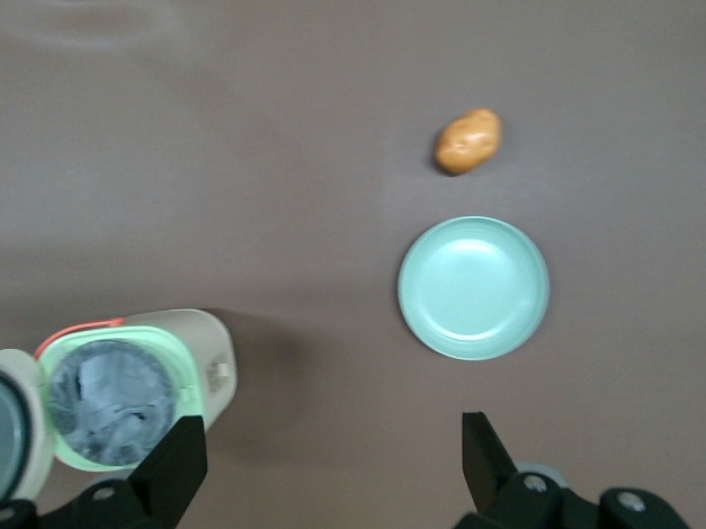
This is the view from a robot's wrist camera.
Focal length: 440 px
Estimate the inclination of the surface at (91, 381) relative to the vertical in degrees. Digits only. 88
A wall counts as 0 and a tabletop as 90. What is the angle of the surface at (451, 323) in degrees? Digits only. 88
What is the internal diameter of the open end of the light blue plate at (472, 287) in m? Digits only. 0.186
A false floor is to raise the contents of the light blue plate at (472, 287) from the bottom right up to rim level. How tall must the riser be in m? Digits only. 0.013
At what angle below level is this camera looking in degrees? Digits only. 84
